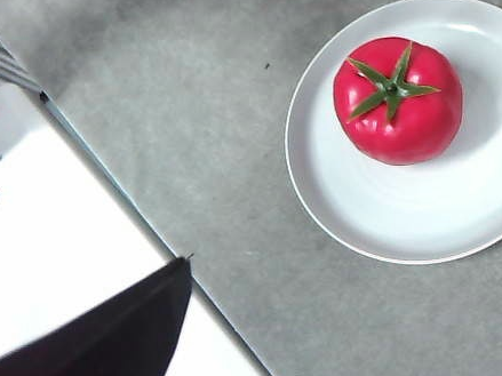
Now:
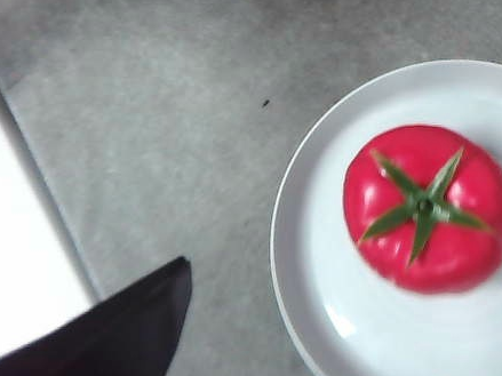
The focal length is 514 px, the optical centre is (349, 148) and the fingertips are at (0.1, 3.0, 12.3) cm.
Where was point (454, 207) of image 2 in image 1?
[412, 85]
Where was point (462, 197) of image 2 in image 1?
[417, 76]
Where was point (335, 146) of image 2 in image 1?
[327, 80]
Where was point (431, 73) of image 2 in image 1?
[391, 13]
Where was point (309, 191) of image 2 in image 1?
[311, 114]
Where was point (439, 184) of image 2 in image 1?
[400, 72]
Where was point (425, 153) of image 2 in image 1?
[387, 53]
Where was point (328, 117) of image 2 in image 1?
[319, 58]
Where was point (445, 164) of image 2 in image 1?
[401, 55]
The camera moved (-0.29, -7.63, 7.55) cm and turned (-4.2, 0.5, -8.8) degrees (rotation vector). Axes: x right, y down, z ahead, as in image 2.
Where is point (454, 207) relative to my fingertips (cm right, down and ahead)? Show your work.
In image 1: (412, 85)
Lens distortion: small
Corrected for the turn = (412, 85) rotated by (4.2, -0.5, 8.8) degrees = (420, 57)
Disparity in y = 57 - 207 = -150 px
Pixels from centre = 57 - 148 = -91 px
Depth = (focal length * move down - pixels from centre * move ahead) / disparity = (514 * (-7.63) - (-91) * 7.55) / (-150) = (-3921.82 - (-687.05)) / (-150) = -3234.77 / (-150) = 21.6 cm
Right of the camera = (x - centre x) * depth / focal length = (454 - 349) * 21.6 / 514 = 4.4 cm
Down from the camera = (y - centre y) * depth / focal length = (207 - 148) * 21.6 / 514 = 2.5 cm
Offset = (right, down, depth) - fingertips = (4.4, 2.5, 21.6) - (0.1, 3.0, 12.3) = (4.3, -0.5, 9.3) cm
Between the fingers? no
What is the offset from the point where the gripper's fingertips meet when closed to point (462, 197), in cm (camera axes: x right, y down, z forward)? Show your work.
In image 1: (417, 76)
Lens distortion: small
Corrected for the turn = (417, 76) rotated by (4.2, -0.5, 8.8) degrees = (426, 48)
Disparity in y = 48 - 197 = -149 px
Pixels from centre = 48 - 148 = -100 px
Depth = (focal length * move down - pixels from centre * move ahead) / disparity = (514 * (-7.63) - (-100) * 7.55) / (-149) = (-3921.82 - (-755)) / (-149) = -3166.82 / (-149) = 21.3 cm
Right of the camera = (x - centre x) * depth / focal length = (462 - 349) * 21.3 / 514 = 4.7 cm
Down from the camera = (y - centre y) * depth / focal length = (197 - 148) * 21.3 / 514 = 2.0 cm
Offset = (right, down, depth) - fingertips = (4.7, 2.0, 21.3) - (0.1, 3.0, 12.3) = (4.6, -1.0, 9.0) cm
Between the fingers? no
